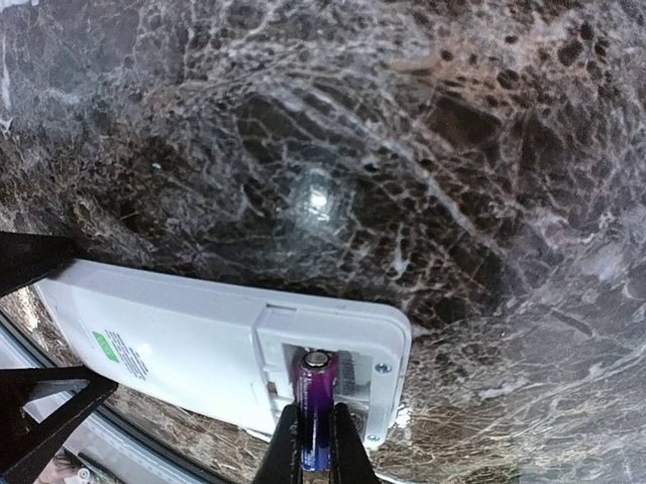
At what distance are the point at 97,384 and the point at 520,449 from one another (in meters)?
0.183

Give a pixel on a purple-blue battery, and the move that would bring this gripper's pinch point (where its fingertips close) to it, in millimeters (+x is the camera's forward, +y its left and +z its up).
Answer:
(316, 384), offset (-12, 0, 17)

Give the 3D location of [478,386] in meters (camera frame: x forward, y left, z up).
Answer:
(0.090, -0.050, -0.043)

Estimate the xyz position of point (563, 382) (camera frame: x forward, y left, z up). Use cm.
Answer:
(8.0, -7.6, -4.3)

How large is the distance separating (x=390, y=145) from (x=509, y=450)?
0.124 meters

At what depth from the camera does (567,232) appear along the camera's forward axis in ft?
0.199

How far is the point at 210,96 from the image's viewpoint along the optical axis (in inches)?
2.69

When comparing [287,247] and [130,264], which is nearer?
[287,247]

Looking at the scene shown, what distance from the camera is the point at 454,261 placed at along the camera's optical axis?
7.2 cm

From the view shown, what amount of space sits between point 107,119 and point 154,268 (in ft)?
0.158

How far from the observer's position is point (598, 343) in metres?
0.071

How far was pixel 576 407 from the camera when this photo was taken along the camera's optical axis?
84 millimetres

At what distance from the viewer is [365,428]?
3.69 inches

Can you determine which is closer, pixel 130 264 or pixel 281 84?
pixel 281 84

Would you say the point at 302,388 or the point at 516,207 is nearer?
the point at 516,207

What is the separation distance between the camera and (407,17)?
0.051 meters

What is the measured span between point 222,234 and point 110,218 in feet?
0.141

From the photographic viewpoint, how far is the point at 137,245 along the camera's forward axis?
0.099 m
